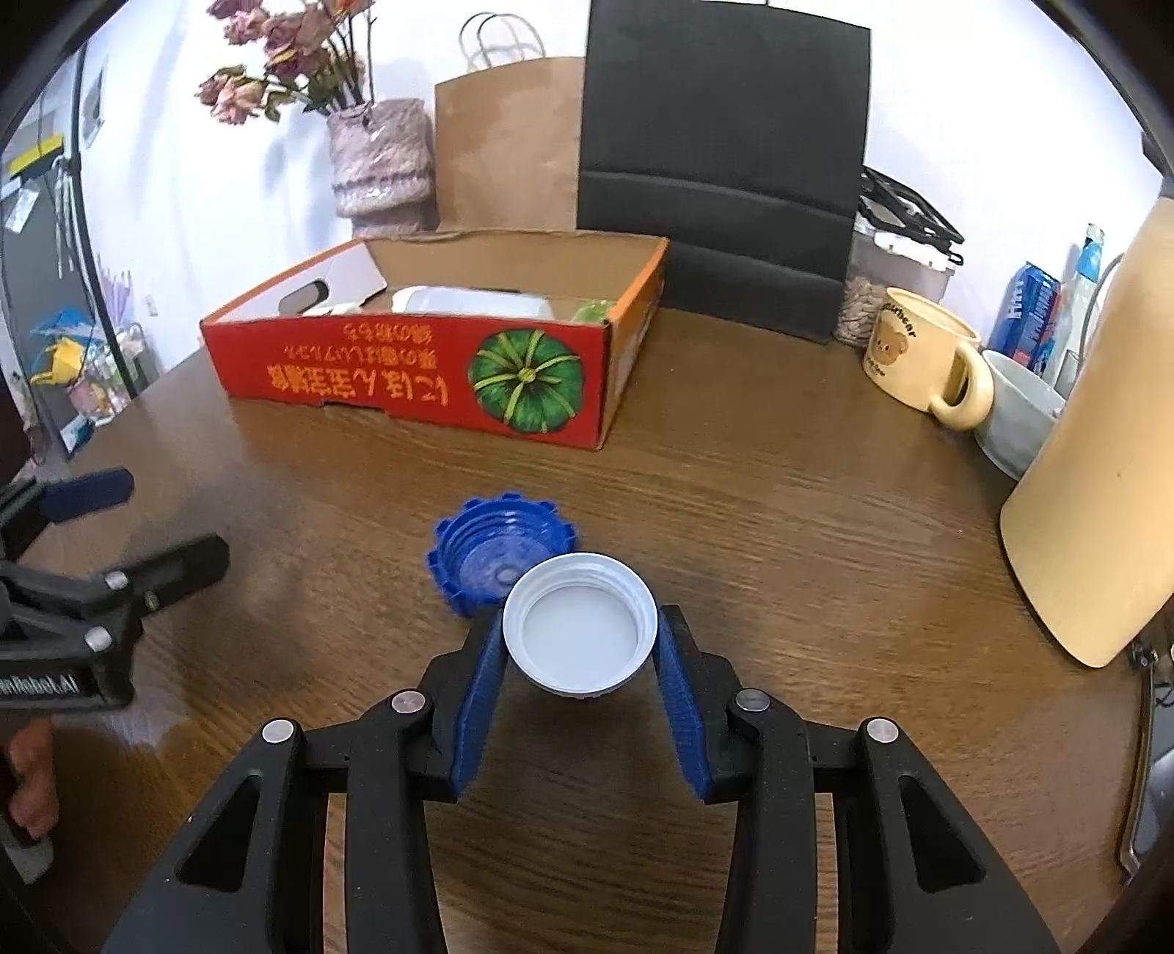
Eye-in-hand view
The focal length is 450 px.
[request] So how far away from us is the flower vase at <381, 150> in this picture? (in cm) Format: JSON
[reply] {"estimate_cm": 36.1}
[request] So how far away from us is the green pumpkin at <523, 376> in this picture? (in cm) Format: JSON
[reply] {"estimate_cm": 20.5}
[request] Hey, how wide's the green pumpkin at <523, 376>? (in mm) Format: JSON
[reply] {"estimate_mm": 56}
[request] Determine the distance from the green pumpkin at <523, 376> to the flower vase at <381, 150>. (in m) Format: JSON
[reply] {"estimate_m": 0.421}
